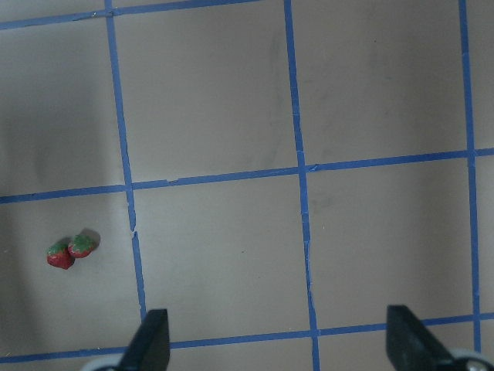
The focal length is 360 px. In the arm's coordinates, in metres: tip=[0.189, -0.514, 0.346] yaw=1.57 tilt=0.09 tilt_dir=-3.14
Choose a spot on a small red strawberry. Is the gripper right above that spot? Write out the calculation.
Small red strawberry: at (59, 258)
Where the gripper would land: (259, 222)
Gap right in the picture ≈ -0.274 m
Gap up in the picture ≈ -0.040 m
Picture right, in the arm's axes = (cos(yaw), sin(yaw)) = (cos(1.57), sin(1.57)) = (0.001, 1.000)
Picture up, in the arm's axes = (-sin(yaw), cos(yaw)) = (-1.000, 0.001)
Move = gap right × picture right + gap up × picture up = -0.274 × (0.001, 1.000) + (-0.040) × (-1.000, 0.001) = (0.040, -0.274) m
New position = tip + move = (0.189, -0.514) + (0.040, -0.274) = (0.229, -0.788) m
Distance to move = √(0.040² + (-0.274)²) = 0.277 m
Lined up (within 0.02 m)? 0.277 ≥ 0.02, so no
